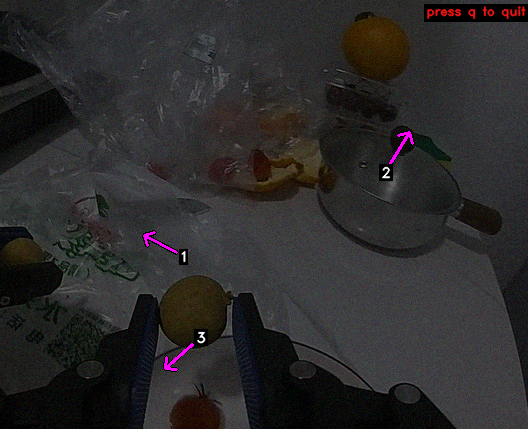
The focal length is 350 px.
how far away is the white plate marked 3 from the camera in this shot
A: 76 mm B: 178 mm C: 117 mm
B
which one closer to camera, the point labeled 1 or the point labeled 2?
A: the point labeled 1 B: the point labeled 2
A
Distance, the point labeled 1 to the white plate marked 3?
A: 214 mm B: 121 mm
B
